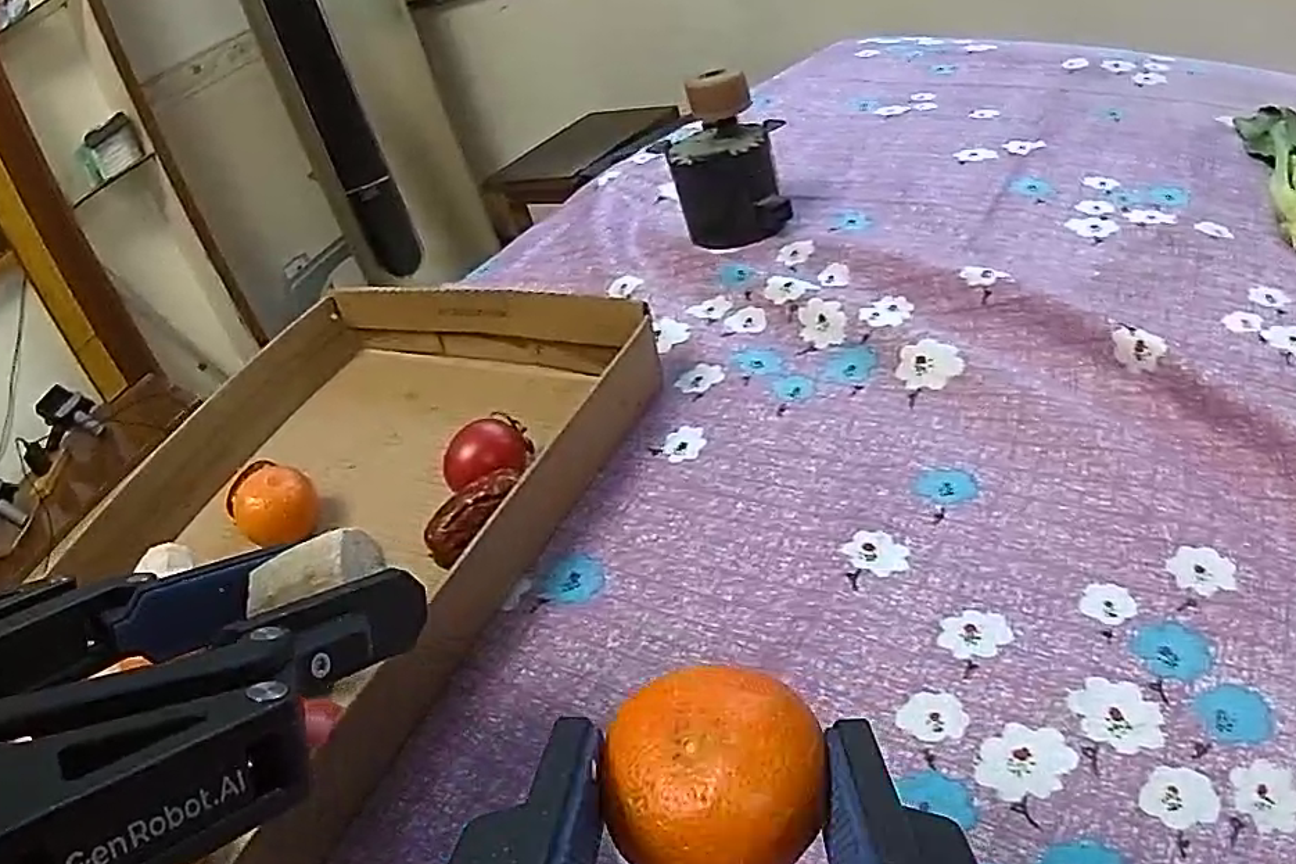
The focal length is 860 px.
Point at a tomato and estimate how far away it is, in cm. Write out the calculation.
Location: (487, 447)
Opposite edges: (442, 463), (528, 436)
Size in the image = √((528 - 442)² + (463 - 436)²) = 90 px
True size ≈ 3.4 cm
Distance = focal length · true size / size in the image = 860 · 3.4 / 90 = 32.5 cm
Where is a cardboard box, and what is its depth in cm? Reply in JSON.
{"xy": [363, 397], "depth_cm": 39.8}
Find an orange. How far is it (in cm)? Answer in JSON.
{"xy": [710, 771], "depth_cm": 10.6}
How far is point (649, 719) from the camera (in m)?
0.11
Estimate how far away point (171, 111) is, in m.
1.57
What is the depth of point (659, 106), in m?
1.65
